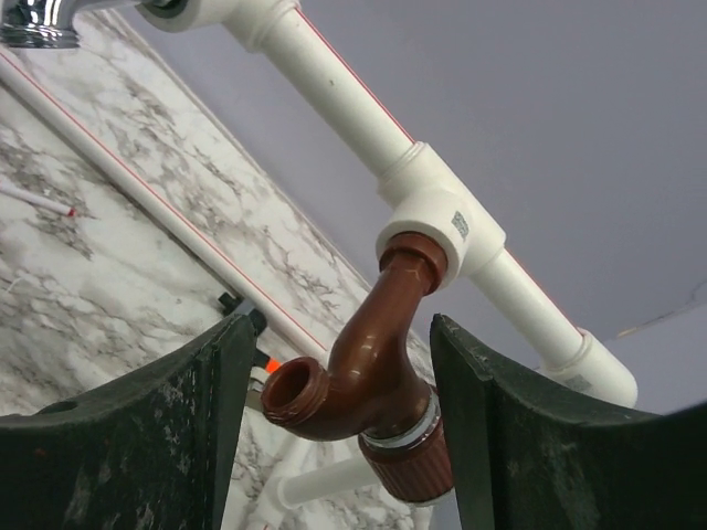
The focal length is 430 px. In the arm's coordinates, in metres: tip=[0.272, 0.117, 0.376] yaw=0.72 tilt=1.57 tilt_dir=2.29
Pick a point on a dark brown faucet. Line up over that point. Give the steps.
Dark brown faucet: at (369, 396)
Where the gripper would land: (339, 324)
Error right in the picture ~ 0.007 m
Error up in the picture ~ -0.026 m
Picture right, in the arm's axes = (cos(yaw), sin(yaw)) = (cos(0.72), sin(0.72)) = (0.752, 0.659)
Picture up, in the arm's axes = (-sin(yaw), cos(yaw)) = (-0.659, 0.752)
Move = error right * picture right + error up * picture up = 0.007 * (0.752, 0.659) + (-0.026) * (-0.659, 0.752) = (0.022, -0.015) m
New position = tip + move = (0.272, 0.117) + (0.022, -0.015) = (0.294, 0.102) m
Length of the move = sqrt(0.022**2 + (-0.015)**2) = 0.027 m
Lined up before the move (within 0.02 m)? 0.027 >= 0.02, so no
